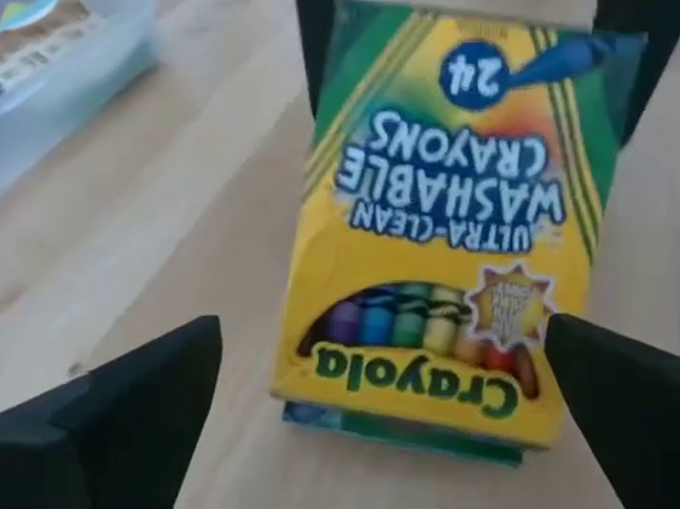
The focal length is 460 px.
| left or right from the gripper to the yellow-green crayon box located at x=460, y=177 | right |
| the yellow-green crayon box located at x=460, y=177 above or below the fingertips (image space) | above |
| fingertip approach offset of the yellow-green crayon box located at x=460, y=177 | 1.6 centimetres |
